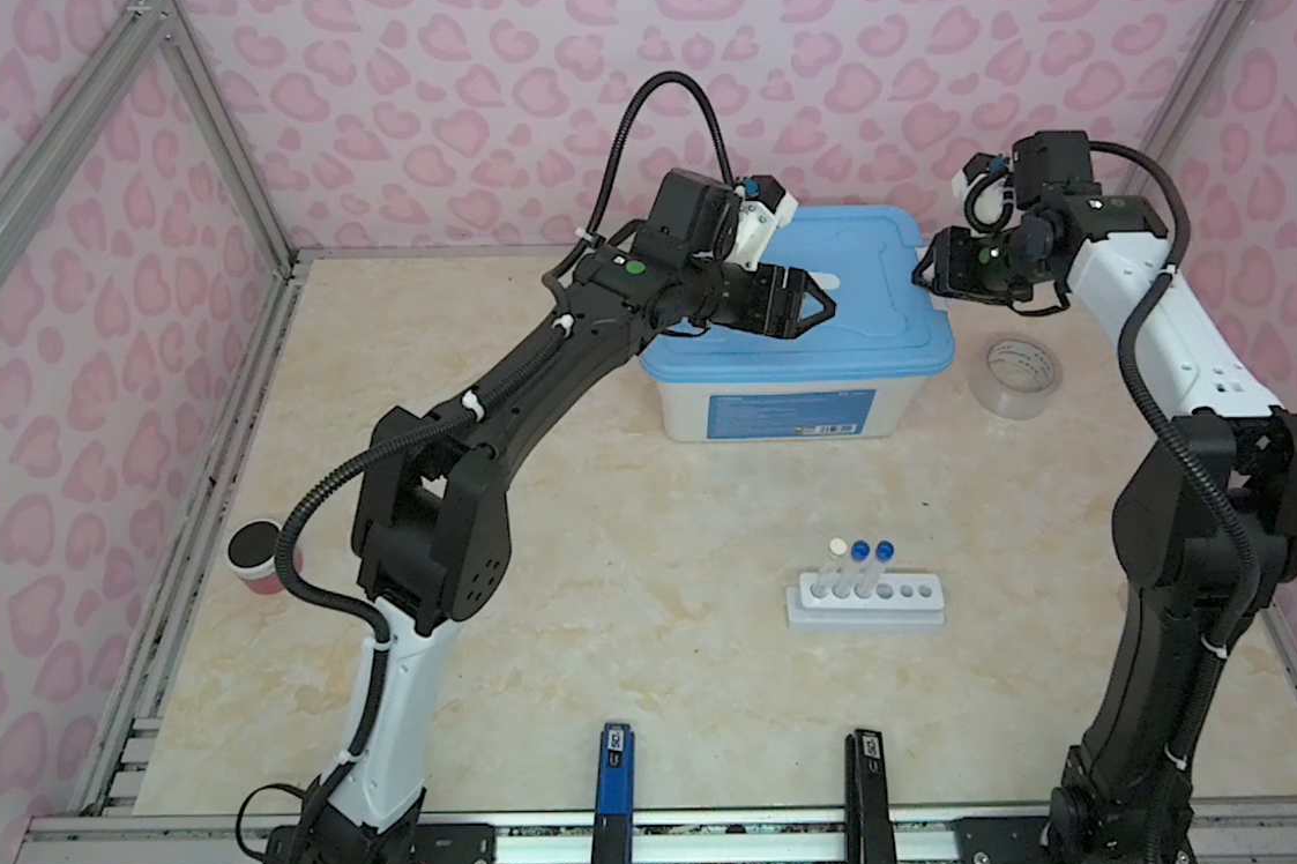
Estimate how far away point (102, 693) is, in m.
0.880
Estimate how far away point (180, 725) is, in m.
0.832
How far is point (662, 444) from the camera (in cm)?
102.7
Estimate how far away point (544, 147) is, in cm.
113.1
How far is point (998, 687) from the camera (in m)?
0.848
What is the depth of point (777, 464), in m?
1.008
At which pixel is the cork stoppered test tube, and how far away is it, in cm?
(837, 548), 76.9 cm
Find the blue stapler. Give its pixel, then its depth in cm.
(611, 858), 70.9 cm
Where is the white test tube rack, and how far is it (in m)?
(900, 601), 0.858 m
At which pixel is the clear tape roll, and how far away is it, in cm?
(1016, 379), 108.1 cm
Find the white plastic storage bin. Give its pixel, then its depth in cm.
(847, 409), 95.6 cm
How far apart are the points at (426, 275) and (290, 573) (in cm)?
75.7
